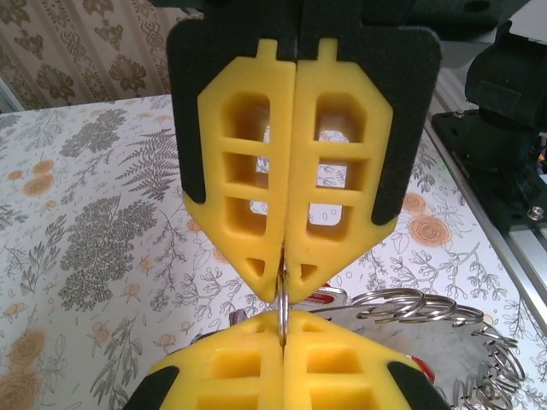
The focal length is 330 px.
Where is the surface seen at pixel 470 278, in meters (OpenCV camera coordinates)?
(0.175, 0.066, 0.298)

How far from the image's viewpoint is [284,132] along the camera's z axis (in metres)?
0.069

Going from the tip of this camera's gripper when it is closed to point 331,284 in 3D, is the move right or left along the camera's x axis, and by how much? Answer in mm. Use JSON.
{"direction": "right", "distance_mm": 49}

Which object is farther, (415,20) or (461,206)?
(461,206)

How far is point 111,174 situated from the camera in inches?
17.84

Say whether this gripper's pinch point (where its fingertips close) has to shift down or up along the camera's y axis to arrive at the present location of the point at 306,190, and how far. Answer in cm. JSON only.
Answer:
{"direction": "up", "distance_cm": 3.8}

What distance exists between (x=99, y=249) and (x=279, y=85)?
365 mm

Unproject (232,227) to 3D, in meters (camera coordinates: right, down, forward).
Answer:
(-0.011, 0.005, 0.083)

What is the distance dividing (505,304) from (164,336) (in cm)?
29.4

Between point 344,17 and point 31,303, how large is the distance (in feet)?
1.288

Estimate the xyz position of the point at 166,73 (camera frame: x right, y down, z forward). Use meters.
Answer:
(-0.206, -0.246, 0.620)

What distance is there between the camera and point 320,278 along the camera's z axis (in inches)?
3.30

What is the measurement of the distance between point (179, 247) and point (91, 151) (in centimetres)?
25.4

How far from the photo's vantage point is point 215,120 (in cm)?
7.1

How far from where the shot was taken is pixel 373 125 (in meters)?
0.066

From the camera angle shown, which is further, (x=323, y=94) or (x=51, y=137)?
(x=51, y=137)

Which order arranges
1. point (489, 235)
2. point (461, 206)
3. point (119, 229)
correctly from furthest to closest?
point (119, 229)
point (461, 206)
point (489, 235)

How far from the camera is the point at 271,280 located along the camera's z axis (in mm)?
86

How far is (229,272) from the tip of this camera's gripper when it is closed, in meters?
0.242

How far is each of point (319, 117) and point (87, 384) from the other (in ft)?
1.003

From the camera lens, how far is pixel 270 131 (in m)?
0.069

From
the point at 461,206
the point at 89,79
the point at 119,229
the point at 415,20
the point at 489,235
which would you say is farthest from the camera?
the point at 89,79

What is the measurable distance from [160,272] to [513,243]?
34.9 cm

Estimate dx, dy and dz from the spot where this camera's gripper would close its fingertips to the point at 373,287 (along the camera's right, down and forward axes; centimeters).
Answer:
(8.7, 4.0, 20.9)

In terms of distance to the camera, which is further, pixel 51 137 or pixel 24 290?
pixel 51 137

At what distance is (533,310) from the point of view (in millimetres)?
274

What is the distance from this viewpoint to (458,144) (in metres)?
0.410
